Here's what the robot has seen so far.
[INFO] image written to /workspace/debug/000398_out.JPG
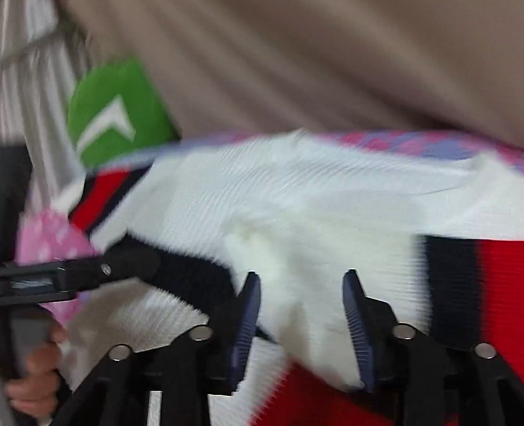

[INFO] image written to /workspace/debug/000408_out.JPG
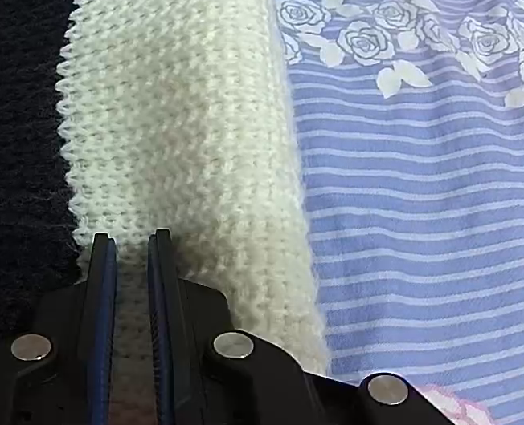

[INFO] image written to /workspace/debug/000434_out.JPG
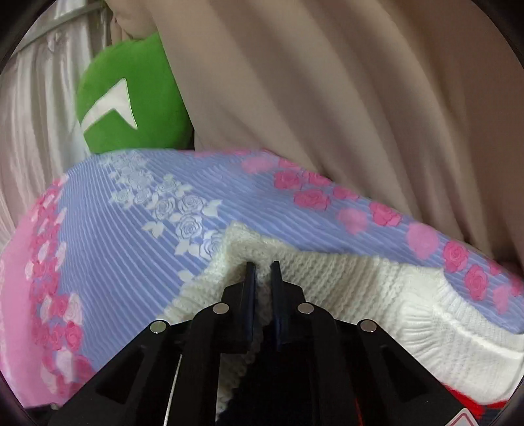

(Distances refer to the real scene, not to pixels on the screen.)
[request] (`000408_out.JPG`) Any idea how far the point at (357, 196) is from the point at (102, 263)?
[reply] 2.6in
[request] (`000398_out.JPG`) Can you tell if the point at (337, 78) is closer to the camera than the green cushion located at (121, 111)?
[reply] Yes
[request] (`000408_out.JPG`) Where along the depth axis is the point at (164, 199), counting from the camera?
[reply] 4.5in
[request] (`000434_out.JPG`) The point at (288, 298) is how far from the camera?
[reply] 3.5in
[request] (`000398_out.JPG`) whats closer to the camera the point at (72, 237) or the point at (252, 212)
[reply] The point at (252, 212)
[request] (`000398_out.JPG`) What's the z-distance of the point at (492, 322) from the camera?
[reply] 4.3in
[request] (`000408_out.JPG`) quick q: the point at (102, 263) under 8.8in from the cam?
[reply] Yes
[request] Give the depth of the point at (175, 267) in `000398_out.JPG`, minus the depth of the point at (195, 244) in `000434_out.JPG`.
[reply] 3.5in
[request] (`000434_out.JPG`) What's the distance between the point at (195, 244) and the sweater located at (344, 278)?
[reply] 4.3in
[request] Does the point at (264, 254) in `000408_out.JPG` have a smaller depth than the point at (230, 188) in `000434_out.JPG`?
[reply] Yes
